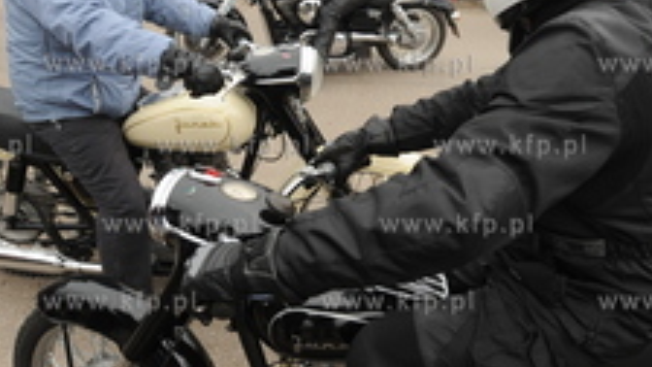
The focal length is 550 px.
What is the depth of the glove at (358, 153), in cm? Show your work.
Endpoints: (316, 165), (383, 117)
Physical span ≈ 22.2 cm
Span in the image = √((383 - 316)² + (165 - 117)²) = 82 px
Distance from the camera = focal length × physical span / span in the image = 550 × 22.2 / 82 = 148.9 cm
